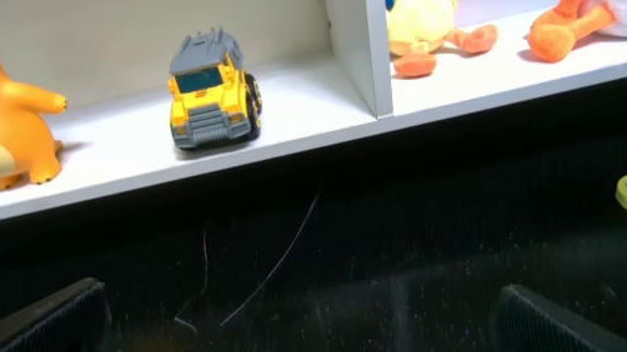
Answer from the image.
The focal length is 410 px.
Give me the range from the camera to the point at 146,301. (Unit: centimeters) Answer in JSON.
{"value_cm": 31.0}
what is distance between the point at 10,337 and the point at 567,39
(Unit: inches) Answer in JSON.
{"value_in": 14.6}
